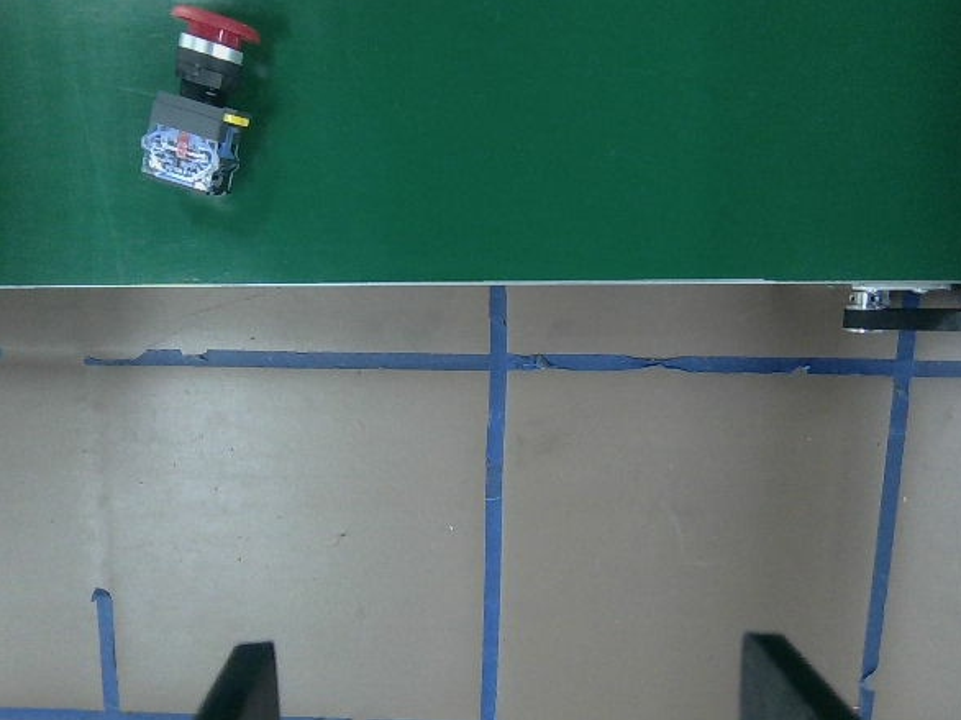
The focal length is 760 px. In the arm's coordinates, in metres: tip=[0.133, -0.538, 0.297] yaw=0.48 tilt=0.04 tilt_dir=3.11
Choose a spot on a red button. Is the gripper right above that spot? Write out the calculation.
Red button: at (200, 100)
Spot straight below the gripper: (486, 428)
Gap right in the picture ≈ -0.132 m
Gap up in the picture ≈ 0.173 m
Picture right, in the arm's axes = (cos(yaw), sin(yaw)) = (cos(0.48), sin(0.48)) = (0.887, 0.462)
Picture up, in the arm's axes = (-sin(yaw), cos(yaw)) = (-0.462, 0.887)
Move = gap right * picture right + gap up * picture up = -0.132 * (0.887, 0.462) + 0.173 * (-0.462, 0.887) = (-0.197, 0.092) m
New position = tip + move = (0.133, -0.538) + (-0.197, 0.092) = (-0.064, -0.446) m
Distance to move = sqrt((-0.197)^2 + 0.092^2) = 0.217 m
Lined up (within 0.02 m)? 0.217 >= 0.02, so no
